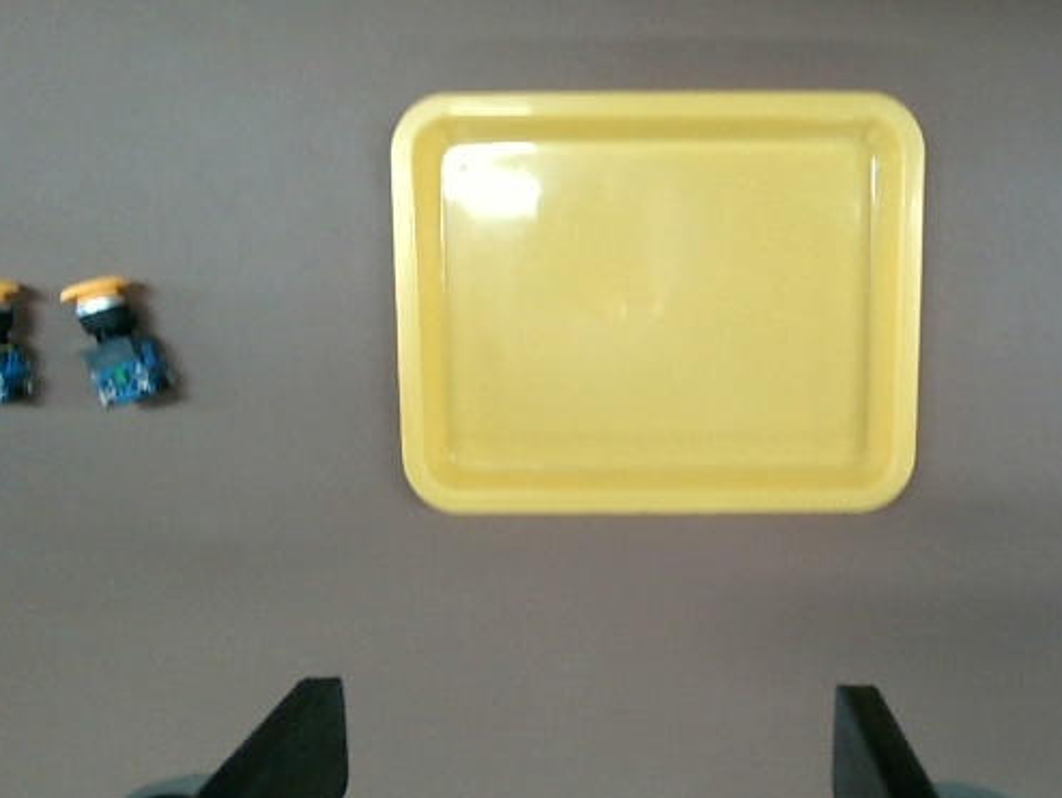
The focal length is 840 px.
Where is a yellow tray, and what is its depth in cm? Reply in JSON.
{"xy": [658, 119], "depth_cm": 52.5}
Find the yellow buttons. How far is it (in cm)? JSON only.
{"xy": [117, 340], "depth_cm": 53.2}
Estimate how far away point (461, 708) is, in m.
0.587
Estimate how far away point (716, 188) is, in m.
0.547
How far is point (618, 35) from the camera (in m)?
0.536
